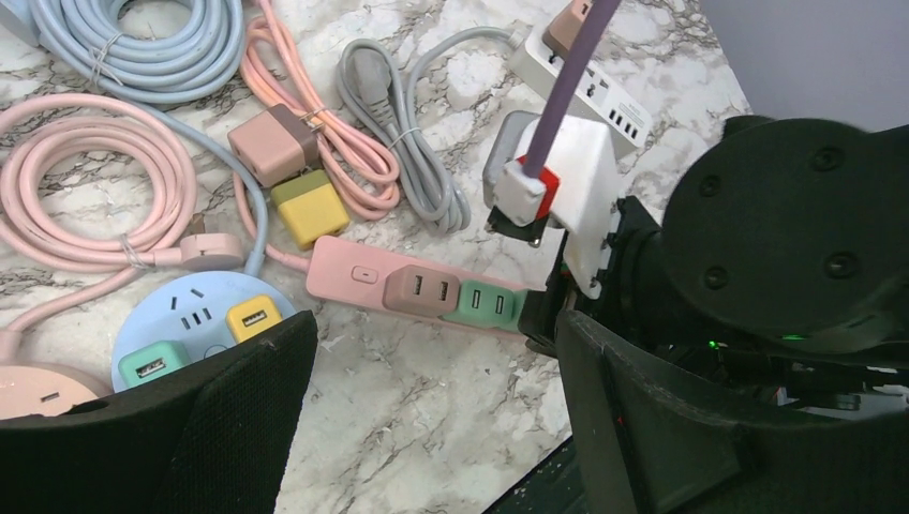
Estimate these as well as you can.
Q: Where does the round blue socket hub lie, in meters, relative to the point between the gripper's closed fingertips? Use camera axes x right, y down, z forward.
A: [-0.155, 0.012, 0.133]
